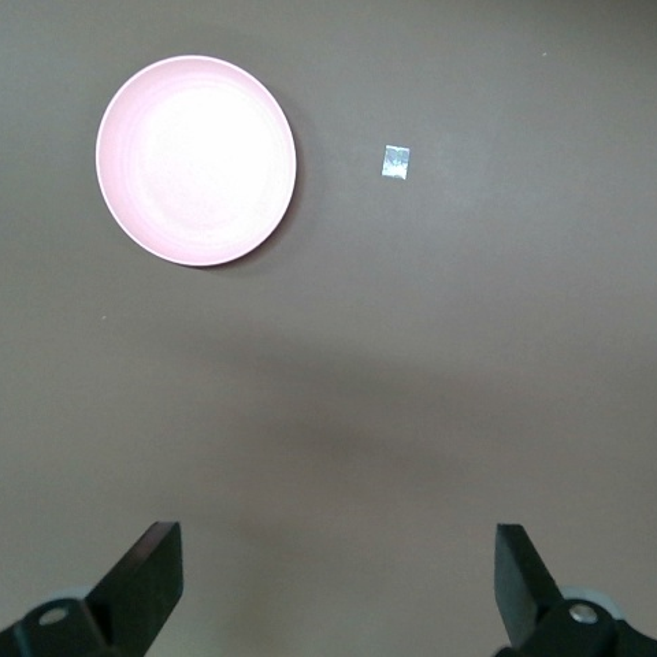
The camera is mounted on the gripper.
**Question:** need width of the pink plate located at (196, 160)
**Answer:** 19.9cm.

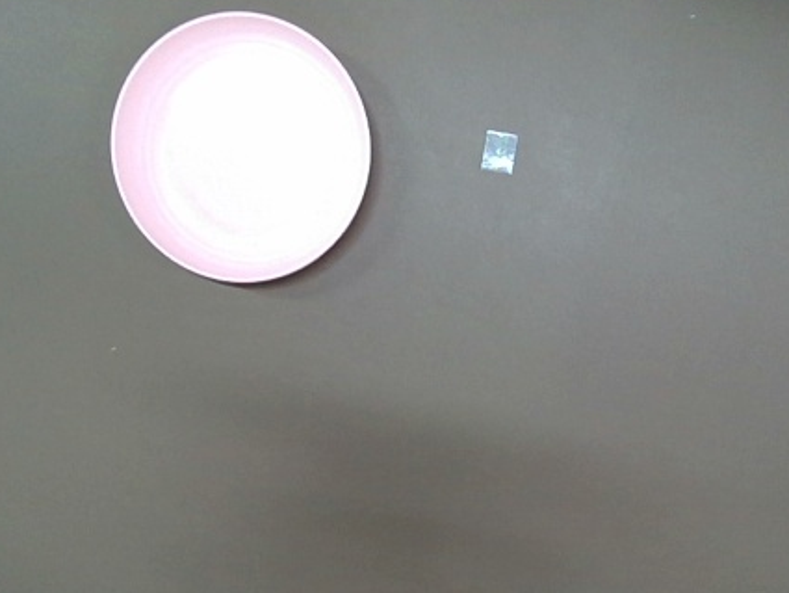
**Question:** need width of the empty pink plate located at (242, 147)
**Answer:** 19.9cm.

